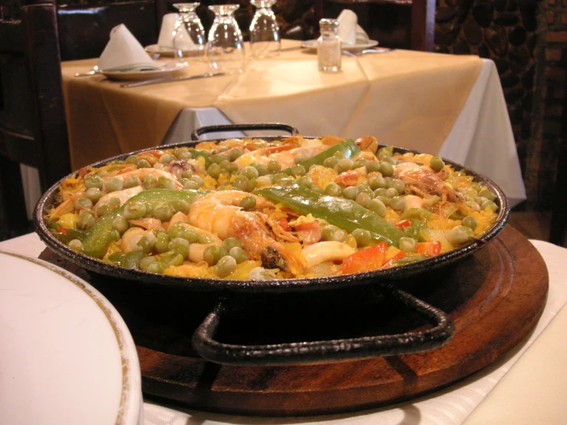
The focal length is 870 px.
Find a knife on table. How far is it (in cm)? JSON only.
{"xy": [172, 79], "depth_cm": 168.8}
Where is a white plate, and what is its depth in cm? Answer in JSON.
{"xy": [146, 74], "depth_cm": 170.5}
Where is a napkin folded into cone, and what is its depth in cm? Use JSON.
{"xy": [124, 53], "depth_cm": 173.0}
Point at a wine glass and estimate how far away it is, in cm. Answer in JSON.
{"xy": [225, 41], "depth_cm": 183.2}
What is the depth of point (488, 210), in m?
1.093
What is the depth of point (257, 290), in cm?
93.8
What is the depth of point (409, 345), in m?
0.894
